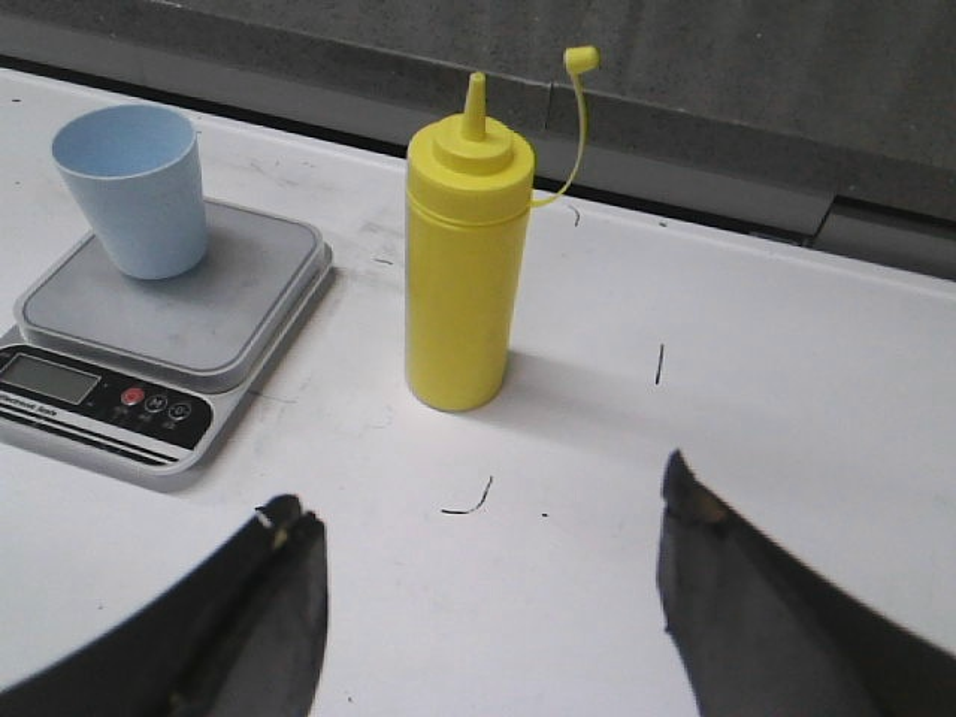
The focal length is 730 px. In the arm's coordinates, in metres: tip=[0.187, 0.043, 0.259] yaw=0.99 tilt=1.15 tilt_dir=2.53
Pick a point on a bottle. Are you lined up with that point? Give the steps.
Bottle: pixel (469, 202)
Where the gripper would land if lowered straight down: below the image
Gap right in the image ≈ 0.000 m
Gap up in the image ≈ 0.222 m
Image right, in the arm's axes = (cos(yaw), sin(yaw)) = (cos(0.99), sin(0.99)) = (0.549, 0.836)
Image up, in the arm's axes = (-sin(yaw), cos(yaw)) = (-0.836, 0.549)
Move = gap right · image right + gap up · image up = 0.000 · (0.549, 0.836) + 0.222 · (-0.836, 0.549) = (-0.186, 0.122) m
Goal = tip + move = (0.187, 0.043) + (-0.186, 0.122) = (0.001, 0.165) m
Distance to move = √((-0.186)² + 0.122²) = 0.222 m
Lined up (within 0.02 m)? 0.222 ≥ 0.02, so no
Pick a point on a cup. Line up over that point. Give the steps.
Cup: pixel (127, 157)
Where the gripper would land if lowered straight down: below the image
Gap right in the image ≈ -0.202 m
Gap up in the image ≈ 0.333 m
Image right, in the arm's axes = (cos(yaw), sin(yaw)) = (cos(0.99), sin(0.99)) = (0.549, 0.836)
Image up, in the arm's axes = (-sin(yaw), cos(yaw)) = (-0.836, 0.549)
Move = gap right · image right + gap up · image up = -0.202 · (0.549, 0.836) + 0.333 · (-0.836, 0.549) = (-0.389, 0.014) m
Goal = tip + move = (0.187, 0.043) + (-0.389, 0.014) = (-0.202, 0.057) m
Distance to move = √((-0.389)² + 0.014²) = 0.389 m
Lined up before the move (within 0.02 m)? 0.389 ≥ 0.02, so no
